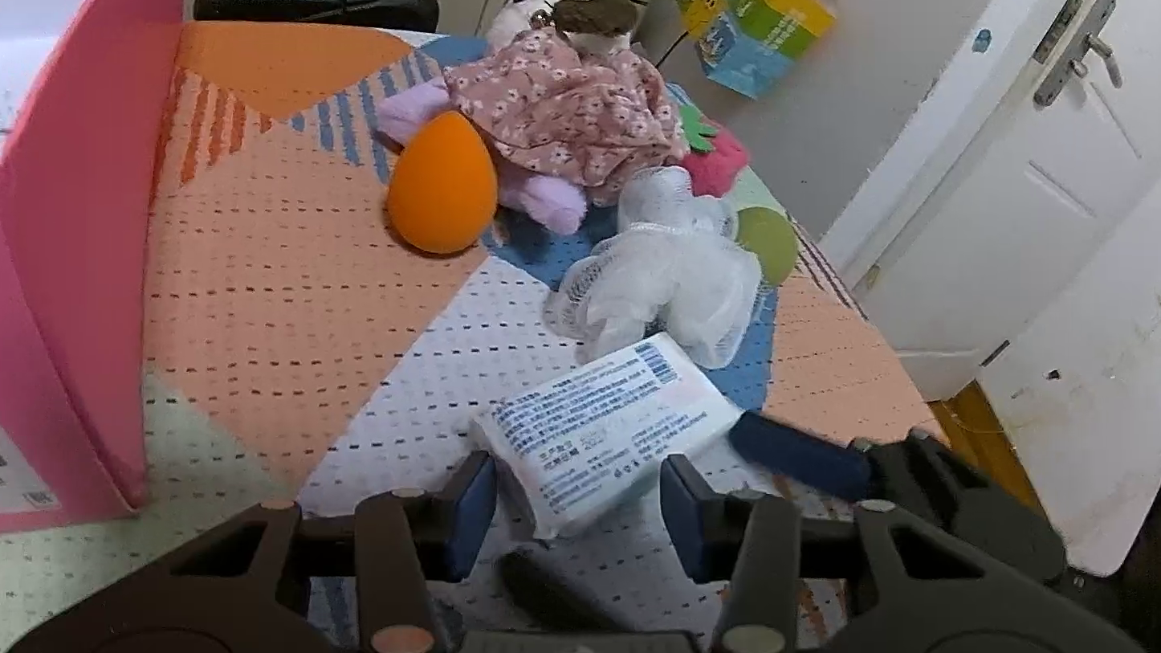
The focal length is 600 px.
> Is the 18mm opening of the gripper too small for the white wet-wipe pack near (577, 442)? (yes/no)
yes
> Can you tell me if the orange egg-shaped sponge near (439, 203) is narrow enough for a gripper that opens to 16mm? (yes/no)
no
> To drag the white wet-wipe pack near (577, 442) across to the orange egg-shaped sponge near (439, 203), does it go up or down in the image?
up
